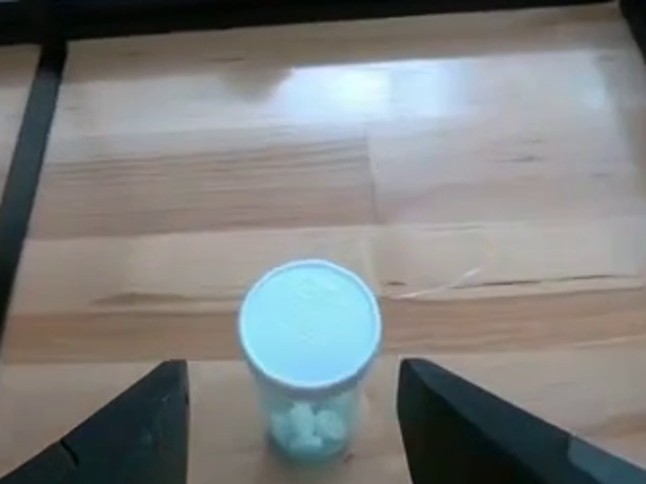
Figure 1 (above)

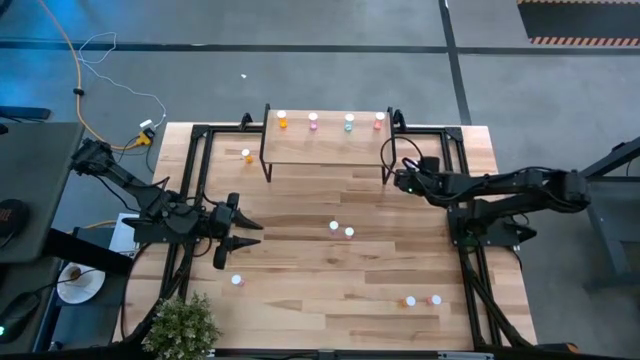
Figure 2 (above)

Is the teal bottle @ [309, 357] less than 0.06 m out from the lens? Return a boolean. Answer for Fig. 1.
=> False
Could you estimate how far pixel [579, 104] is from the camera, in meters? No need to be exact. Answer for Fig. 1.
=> 0.23 m.
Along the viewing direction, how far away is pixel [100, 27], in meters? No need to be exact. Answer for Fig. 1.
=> 0.25 m.
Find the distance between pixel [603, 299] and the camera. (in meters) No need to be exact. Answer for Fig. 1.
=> 0.19 m.
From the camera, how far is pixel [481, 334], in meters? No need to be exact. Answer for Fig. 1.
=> 0.18 m.
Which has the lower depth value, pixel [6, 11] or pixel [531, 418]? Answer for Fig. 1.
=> Pixel [531, 418].
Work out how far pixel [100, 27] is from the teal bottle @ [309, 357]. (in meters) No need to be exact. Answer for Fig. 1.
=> 0.20 m.
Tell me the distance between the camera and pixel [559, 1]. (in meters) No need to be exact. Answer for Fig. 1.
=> 0.26 m.
